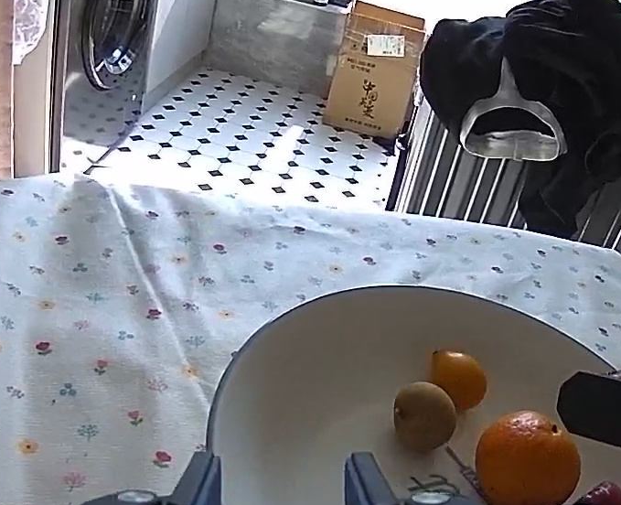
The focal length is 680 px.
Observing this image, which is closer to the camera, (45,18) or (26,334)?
(26,334)

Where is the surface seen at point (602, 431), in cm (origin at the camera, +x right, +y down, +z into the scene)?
(8.1, 4.8, 17.0)

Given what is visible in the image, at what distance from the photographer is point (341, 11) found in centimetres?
255.3

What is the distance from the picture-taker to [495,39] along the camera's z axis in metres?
1.115

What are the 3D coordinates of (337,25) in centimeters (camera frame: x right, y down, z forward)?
(10.8, -89.9, 258.6)

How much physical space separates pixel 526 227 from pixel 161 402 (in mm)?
1059

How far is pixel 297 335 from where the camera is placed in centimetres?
27.1

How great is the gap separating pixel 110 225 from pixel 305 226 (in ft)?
0.387

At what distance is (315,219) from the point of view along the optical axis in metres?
0.425

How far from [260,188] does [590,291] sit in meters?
1.595

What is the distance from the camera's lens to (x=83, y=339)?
0.947 feet

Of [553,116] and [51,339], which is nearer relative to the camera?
[51,339]

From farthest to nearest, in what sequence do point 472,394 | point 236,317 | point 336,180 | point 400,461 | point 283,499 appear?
1. point 336,180
2. point 236,317
3. point 472,394
4. point 400,461
5. point 283,499

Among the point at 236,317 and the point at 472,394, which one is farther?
the point at 236,317

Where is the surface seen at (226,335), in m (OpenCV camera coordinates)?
(-0.039, 0.038, 0.313)

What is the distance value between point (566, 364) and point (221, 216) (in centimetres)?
21.1

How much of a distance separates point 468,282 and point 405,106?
80.56 inches

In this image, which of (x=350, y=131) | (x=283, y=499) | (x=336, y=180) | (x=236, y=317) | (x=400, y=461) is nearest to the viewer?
(x=283, y=499)

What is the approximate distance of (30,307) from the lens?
0.298 m

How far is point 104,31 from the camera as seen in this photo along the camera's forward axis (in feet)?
5.382

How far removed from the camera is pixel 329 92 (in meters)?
2.668

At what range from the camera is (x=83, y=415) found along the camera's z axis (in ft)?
0.831

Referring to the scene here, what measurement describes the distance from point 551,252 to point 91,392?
335 mm
